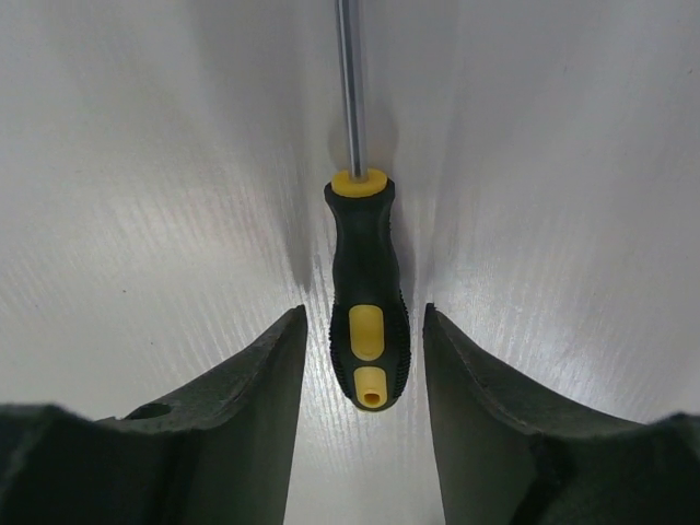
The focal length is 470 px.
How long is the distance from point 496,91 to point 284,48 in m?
0.051

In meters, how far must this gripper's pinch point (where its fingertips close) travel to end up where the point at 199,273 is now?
0.054

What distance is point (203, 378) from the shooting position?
9.1 centimetres

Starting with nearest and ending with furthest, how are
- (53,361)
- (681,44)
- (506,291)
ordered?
(681,44)
(506,291)
(53,361)

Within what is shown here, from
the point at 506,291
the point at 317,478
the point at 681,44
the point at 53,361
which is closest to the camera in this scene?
the point at 681,44

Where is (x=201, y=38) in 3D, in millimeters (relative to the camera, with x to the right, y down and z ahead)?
(-33, -50, 107)

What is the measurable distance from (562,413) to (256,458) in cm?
5.0

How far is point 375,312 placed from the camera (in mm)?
132

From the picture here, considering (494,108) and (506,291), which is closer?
(494,108)

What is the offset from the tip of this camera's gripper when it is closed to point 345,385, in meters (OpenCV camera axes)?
(-0.006, 0.022, 0.000)

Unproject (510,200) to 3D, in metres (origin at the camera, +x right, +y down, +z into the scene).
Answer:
(0.046, -0.018, 0.132)

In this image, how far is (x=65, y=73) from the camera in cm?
11.2

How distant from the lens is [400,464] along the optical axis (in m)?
0.227

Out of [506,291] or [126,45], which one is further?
[506,291]

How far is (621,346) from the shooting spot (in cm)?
17.1

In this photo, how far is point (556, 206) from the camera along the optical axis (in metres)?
0.133

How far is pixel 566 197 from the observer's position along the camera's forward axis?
131mm

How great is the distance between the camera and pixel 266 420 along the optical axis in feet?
0.286

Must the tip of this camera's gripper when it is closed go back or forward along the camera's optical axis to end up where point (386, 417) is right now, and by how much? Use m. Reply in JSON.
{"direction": "forward", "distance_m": 0.051}

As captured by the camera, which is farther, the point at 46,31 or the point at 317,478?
the point at 317,478

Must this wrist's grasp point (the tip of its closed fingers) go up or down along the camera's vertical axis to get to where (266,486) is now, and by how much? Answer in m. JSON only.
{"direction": "down", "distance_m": 0.025}

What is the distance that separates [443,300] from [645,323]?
7.5 cm

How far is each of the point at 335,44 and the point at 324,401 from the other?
0.138 m

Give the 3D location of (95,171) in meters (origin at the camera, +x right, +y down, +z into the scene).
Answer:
(-0.068, -0.025, 0.129)

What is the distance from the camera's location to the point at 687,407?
19.6 centimetres

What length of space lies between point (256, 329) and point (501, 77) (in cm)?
11.2

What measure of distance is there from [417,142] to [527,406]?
0.240 ft
